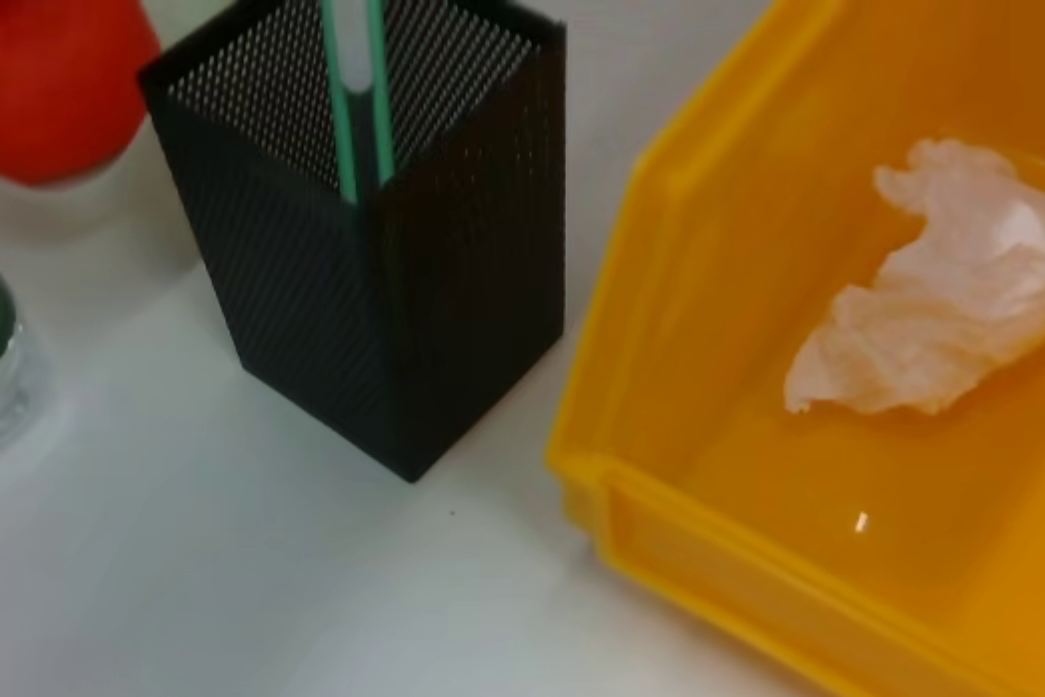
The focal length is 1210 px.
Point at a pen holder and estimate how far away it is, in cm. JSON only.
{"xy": [386, 300], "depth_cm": 27.9}
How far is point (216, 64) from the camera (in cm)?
29.3
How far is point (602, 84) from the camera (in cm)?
42.5
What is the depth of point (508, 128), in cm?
27.8
